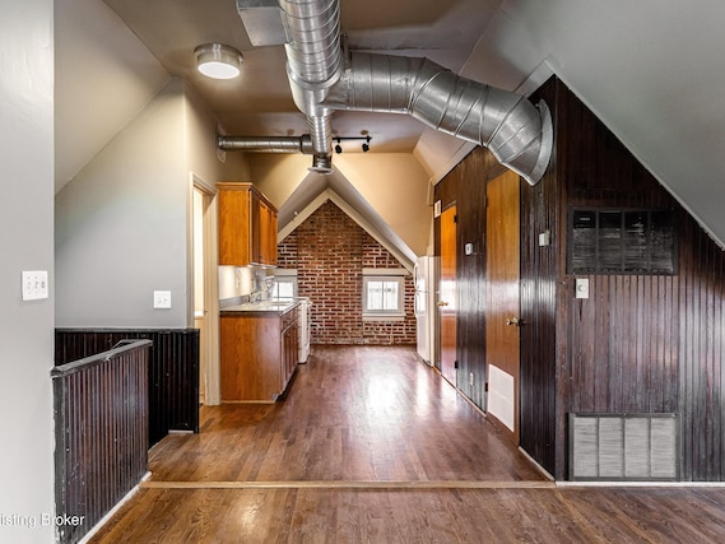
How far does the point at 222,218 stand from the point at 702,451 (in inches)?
163

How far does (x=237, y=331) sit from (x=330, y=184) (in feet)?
11.7

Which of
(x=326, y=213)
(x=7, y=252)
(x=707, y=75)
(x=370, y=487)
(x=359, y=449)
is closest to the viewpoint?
(x=7, y=252)

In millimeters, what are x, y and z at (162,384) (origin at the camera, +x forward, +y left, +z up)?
(3426, 1585, -888)

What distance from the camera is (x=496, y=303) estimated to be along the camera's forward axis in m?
3.66

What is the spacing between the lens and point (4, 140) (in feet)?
5.04

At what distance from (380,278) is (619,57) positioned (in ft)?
19.5

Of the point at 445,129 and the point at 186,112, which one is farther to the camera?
the point at 186,112

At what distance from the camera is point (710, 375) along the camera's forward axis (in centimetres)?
273

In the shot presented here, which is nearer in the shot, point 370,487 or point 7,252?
point 7,252

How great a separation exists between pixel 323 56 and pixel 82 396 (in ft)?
6.69

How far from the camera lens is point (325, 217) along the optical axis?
7945mm

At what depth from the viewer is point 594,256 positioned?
8.77 ft

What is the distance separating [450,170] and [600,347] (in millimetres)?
2984

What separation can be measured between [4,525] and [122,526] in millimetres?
695

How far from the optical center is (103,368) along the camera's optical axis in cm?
217

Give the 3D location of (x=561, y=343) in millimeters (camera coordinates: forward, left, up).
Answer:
(2663, -1191, -428)

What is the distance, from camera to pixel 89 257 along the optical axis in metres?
3.30

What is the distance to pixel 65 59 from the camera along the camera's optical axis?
247 cm

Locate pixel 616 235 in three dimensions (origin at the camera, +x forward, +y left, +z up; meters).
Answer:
(2.68, -1.52, 0.22)

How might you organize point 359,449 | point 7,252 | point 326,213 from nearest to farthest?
point 7,252
point 359,449
point 326,213

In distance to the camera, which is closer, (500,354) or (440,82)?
(440,82)

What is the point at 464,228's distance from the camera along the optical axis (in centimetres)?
457
